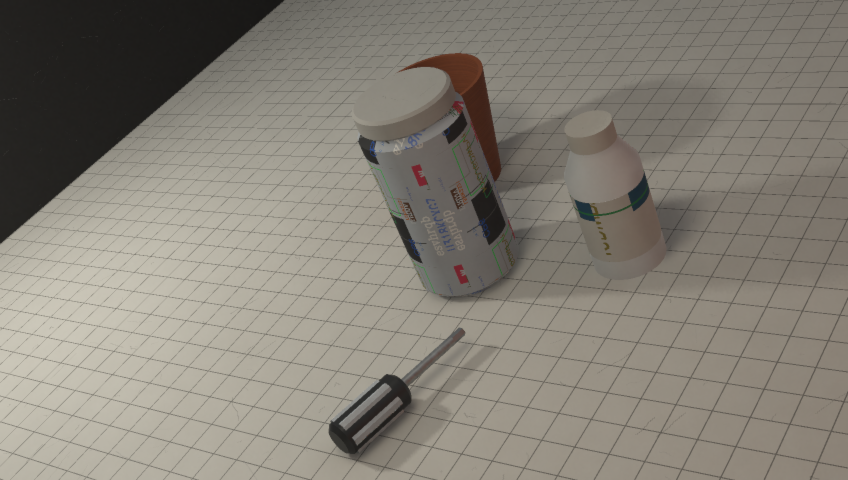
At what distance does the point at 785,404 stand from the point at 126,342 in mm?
510

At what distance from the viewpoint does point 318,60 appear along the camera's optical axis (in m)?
1.225

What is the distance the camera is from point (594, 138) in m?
0.707

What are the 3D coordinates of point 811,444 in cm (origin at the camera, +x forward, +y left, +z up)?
(59.6, -19.8, -10.4)

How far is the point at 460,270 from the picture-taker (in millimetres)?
781

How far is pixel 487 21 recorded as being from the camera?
1155 millimetres

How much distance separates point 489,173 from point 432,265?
2.85 inches

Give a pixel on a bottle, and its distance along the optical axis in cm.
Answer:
[612, 199], 72.0 cm

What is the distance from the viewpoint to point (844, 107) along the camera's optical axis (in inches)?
32.47

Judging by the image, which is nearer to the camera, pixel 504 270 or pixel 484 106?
pixel 504 270

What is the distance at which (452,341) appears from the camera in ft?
2.438

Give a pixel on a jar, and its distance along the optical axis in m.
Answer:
(435, 181), 0.743 m

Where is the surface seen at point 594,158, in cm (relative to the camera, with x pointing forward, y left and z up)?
(71.4, -10.4, 5.0)

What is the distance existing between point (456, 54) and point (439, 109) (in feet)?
0.618

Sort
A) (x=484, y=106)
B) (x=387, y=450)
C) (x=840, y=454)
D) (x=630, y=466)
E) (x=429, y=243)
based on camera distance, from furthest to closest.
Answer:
(x=484, y=106) > (x=429, y=243) > (x=387, y=450) > (x=630, y=466) > (x=840, y=454)

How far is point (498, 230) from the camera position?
0.783 meters

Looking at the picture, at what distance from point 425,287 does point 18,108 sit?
53.8 cm

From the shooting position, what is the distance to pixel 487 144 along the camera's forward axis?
88.7 cm

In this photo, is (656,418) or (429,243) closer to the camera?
(656,418)
